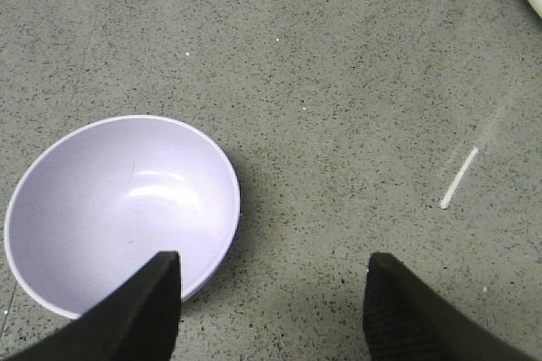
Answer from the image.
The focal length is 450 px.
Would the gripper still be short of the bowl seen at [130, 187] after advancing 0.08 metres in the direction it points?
yes
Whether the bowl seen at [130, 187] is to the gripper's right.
no
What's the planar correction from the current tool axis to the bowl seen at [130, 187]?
0.101 metres to the left / 0.053 metres down
